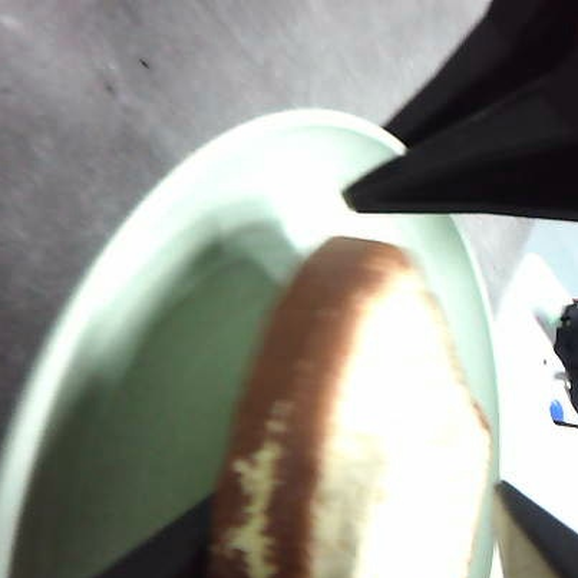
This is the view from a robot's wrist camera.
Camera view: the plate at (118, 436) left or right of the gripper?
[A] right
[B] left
B

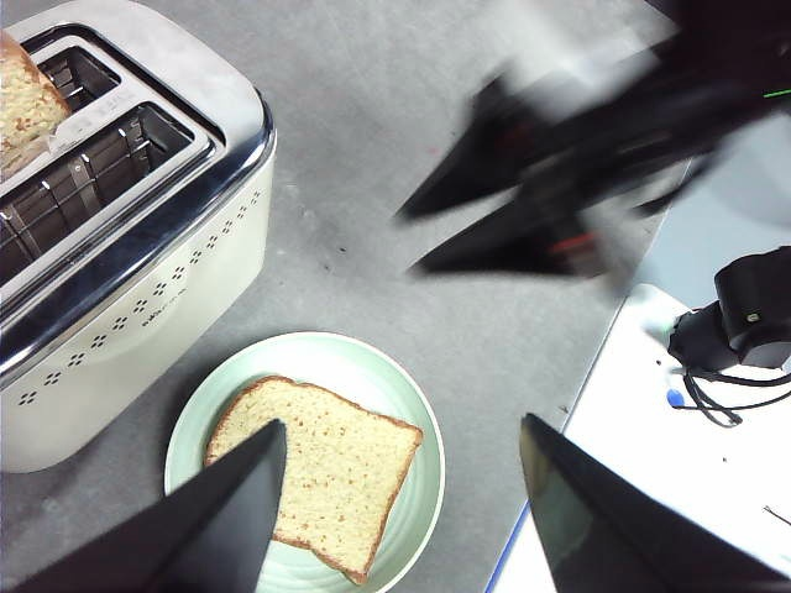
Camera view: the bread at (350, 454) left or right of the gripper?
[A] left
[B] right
A

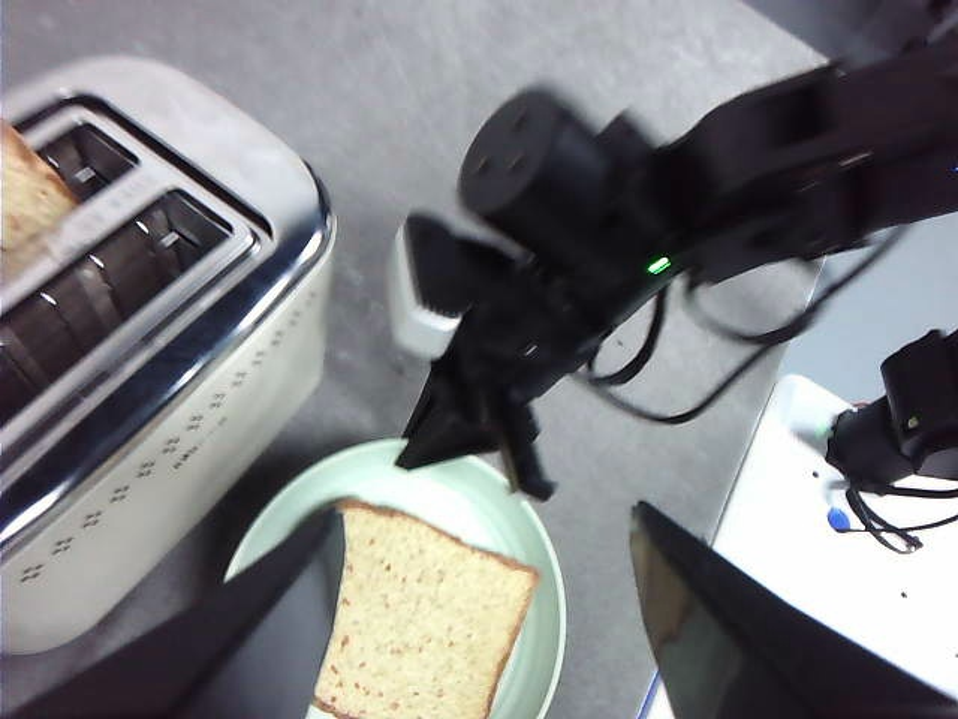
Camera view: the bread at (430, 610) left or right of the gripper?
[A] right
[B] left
B

